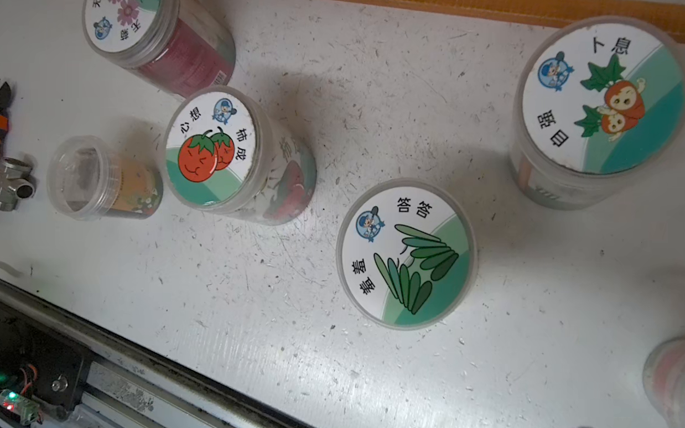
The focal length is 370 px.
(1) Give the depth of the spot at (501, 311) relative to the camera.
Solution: Roughly 26.5 cm.
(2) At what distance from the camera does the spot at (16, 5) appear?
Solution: Roughly 51.6 cm.
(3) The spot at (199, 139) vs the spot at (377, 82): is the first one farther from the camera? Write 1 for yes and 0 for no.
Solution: 0
